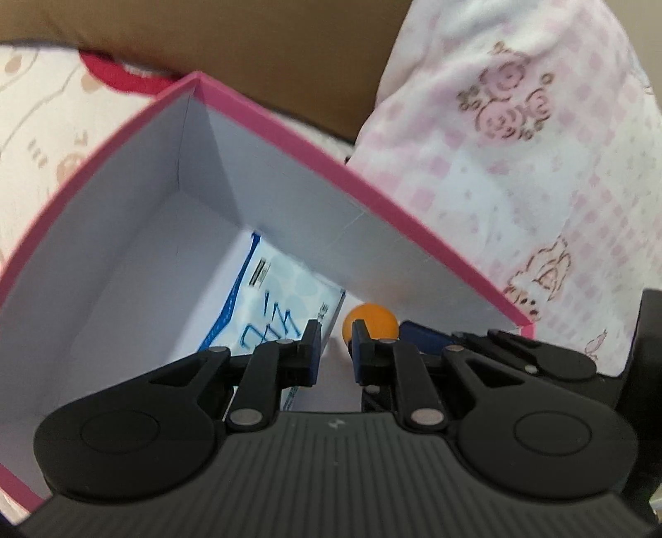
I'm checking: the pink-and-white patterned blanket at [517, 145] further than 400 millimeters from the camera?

no

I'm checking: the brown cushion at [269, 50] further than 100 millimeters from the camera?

yes

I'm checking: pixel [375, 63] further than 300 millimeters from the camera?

no

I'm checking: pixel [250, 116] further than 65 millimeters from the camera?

yes

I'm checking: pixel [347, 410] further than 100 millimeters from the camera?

yes

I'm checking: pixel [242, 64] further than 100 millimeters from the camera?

yes

